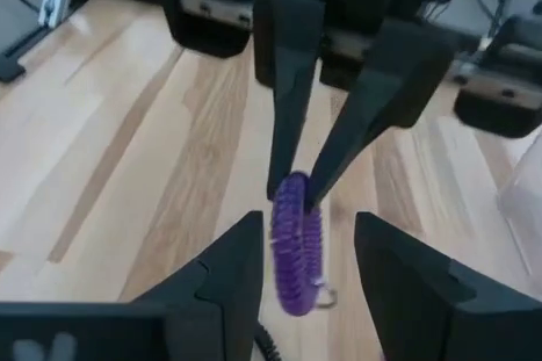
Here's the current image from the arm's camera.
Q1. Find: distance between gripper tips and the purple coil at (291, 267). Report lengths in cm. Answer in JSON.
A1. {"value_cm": 1.6}

